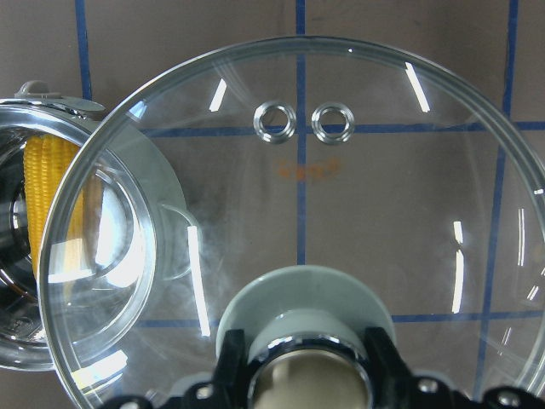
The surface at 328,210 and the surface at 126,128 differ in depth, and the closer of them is the surface at 126,128.
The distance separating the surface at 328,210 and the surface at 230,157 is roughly 14 cm.
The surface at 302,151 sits 46 cm from the camera.
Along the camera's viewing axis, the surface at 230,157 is 42 cm out.
